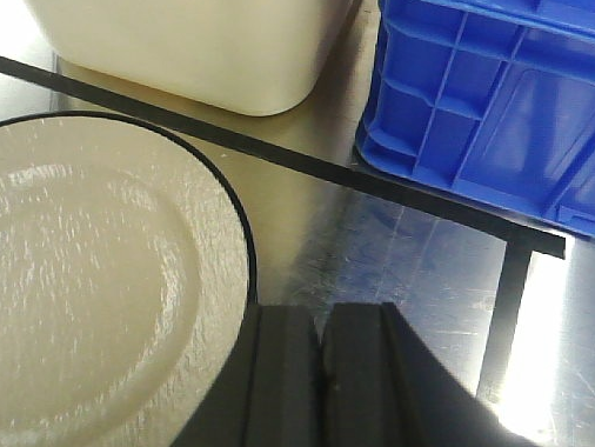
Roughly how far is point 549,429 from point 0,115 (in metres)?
0.428

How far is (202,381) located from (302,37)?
228 millimetres

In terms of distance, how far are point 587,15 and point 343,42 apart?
0.253 m

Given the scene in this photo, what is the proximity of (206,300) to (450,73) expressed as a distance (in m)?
0.191

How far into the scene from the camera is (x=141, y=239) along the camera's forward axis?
13.48 inches

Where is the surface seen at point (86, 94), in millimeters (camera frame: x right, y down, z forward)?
(-162, -99, 450)

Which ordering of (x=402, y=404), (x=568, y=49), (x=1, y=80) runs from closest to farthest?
(x=402, y=404) < (x=568, y=49) < (x=1, y=80)

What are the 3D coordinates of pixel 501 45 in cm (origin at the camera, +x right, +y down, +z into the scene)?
(11.0, -9.6, 30.8)

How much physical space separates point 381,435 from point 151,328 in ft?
0.830

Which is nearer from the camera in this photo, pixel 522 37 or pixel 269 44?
pixel 522 37

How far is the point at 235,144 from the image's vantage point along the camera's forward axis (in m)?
0.441

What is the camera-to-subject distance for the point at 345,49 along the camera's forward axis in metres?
0.495

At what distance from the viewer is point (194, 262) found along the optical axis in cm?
32.4

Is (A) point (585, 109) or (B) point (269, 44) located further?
(B) point (269, 44)

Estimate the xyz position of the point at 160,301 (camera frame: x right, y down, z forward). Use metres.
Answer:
(-0.074, 0.042, 0.322)

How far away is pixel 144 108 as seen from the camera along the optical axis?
44.9 centimetres

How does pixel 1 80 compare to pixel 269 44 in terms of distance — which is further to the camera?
pixel 1 80

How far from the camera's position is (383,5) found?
323mm

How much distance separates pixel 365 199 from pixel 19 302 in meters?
0.233

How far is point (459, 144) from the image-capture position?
0.389 metres

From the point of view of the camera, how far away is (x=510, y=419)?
0.350 m

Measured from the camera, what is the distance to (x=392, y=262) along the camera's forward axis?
1.332ft

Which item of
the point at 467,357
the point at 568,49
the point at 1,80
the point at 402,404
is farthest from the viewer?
the point at 1,80
